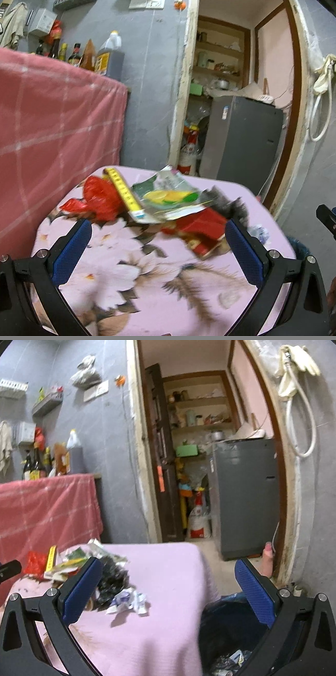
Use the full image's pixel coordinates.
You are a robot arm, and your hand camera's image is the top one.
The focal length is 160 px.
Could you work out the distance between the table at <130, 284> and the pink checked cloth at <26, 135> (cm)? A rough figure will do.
24 cm.
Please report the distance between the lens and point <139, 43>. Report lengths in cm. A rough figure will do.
54 cm.
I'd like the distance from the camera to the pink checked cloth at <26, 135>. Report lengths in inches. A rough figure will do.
6 in.
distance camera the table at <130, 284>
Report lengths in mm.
140 mm.
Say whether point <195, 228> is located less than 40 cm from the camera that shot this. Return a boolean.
True
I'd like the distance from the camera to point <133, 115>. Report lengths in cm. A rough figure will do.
67 cm.
